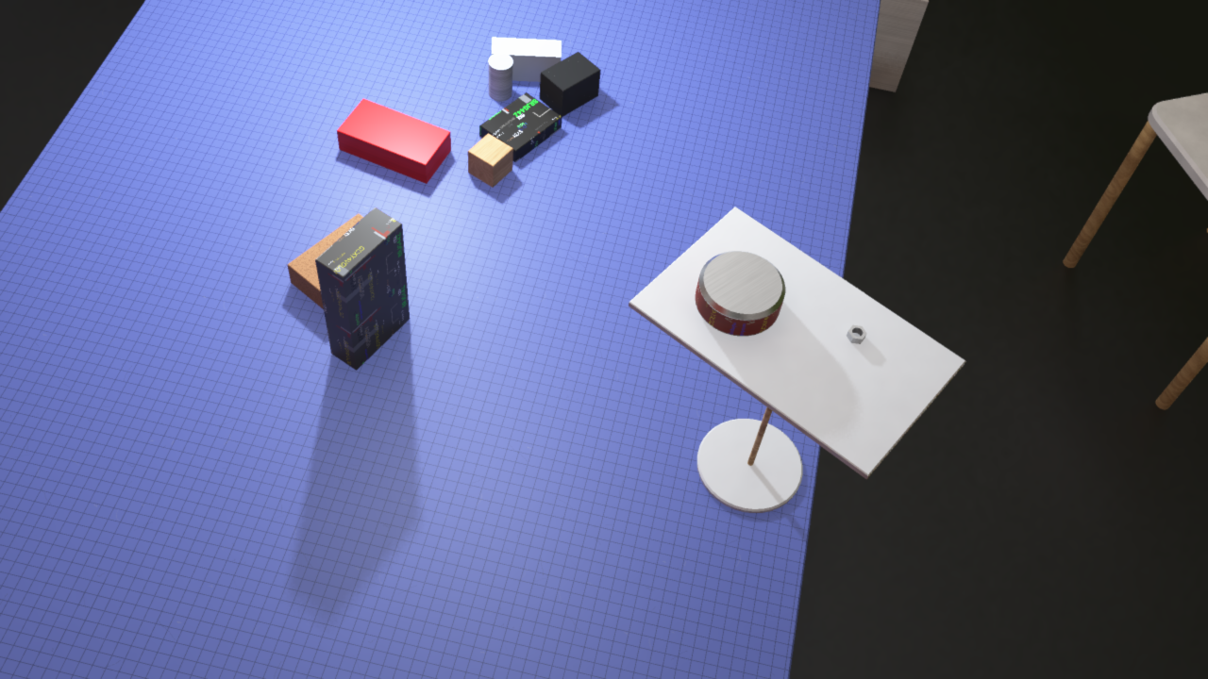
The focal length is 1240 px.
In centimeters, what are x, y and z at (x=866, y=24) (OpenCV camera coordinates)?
(40.4, -48.4, 190.6)

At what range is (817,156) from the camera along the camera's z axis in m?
1.734

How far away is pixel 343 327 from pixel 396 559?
10.68 inches

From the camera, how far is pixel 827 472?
7.795 feet

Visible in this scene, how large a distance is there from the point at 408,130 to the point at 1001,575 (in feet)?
4.508

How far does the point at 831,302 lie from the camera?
1.240 meters

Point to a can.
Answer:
[740,293]

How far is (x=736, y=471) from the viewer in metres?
1.419

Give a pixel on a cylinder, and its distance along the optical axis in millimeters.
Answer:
(500, 76), 1709 millimeters

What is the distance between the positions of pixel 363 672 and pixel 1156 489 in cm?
175.5

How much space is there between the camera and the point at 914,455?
7.920 feet

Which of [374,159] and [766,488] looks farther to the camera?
[374,159]

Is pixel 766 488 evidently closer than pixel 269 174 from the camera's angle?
Yes

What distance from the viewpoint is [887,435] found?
1.154 meters

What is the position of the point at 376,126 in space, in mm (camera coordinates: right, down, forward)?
(-303, -283, 1647)

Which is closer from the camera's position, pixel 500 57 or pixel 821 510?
pixel 500 57

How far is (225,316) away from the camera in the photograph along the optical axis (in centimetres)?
149.6

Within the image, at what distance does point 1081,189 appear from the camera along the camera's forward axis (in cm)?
287.4

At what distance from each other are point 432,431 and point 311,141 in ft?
1.601
